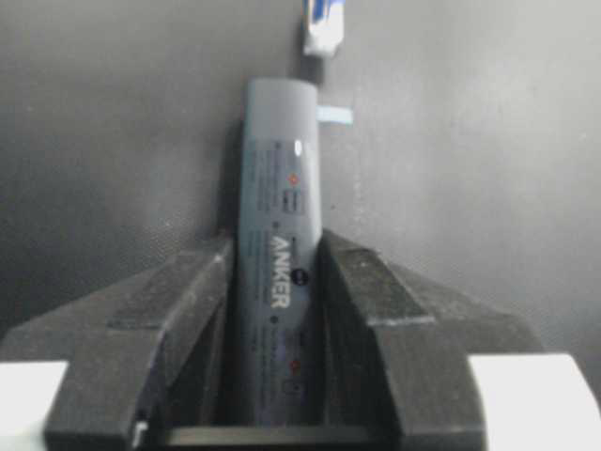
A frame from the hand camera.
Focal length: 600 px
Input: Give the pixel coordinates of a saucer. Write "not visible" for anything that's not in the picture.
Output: not visible
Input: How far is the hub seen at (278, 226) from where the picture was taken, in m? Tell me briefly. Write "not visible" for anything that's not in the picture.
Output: Approximately 0.147 m.
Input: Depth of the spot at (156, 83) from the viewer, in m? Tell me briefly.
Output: 0.155 m or so.
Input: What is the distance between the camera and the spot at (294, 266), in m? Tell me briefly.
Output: That's 0.144 m.
